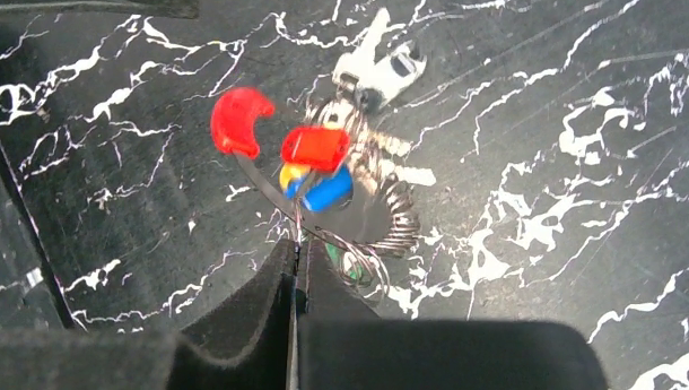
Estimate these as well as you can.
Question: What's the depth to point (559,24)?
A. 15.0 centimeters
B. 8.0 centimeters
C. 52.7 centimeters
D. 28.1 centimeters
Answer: D. 28.1 centimeters

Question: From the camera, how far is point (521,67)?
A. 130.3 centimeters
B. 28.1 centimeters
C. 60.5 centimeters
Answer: B. 28.1 centimeters

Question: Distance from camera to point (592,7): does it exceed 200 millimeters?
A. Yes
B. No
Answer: A. Yes

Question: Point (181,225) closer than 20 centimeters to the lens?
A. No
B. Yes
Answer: A. No

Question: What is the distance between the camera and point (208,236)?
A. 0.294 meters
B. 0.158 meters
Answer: A. 0.294 meters

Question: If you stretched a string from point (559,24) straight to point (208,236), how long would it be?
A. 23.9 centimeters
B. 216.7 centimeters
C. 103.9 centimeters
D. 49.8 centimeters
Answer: A. 23.9 centimeters

